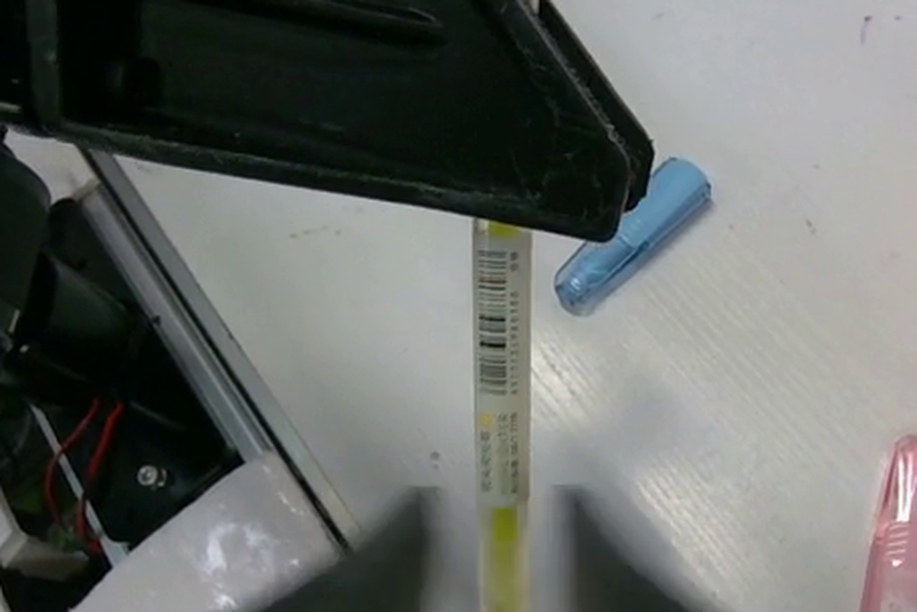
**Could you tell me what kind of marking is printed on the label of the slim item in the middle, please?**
It has a barcode with black lines, along with some small print.

**What's the horizontal offset of the thin yellow pen @ x=503, y=435 from the tool tip in this view in centimetres? Use a full sentence.**
Measured sideways from the fingers, the position of the thin yellow pen @ x=503, y=435 is 0.2 centimeters right.

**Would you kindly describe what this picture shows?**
A slim item with a printed label and yellow parts is seen between blurry dark gripper fingers, with a black plastic part above it, a blue translucent item and a pink one on a whitish surface, and some equipment with red wires on the left.

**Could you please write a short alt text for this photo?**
A robot gripper's view of a slim, pen-like item with a yellow tint over a pale surface, with blue and pink items nearby.

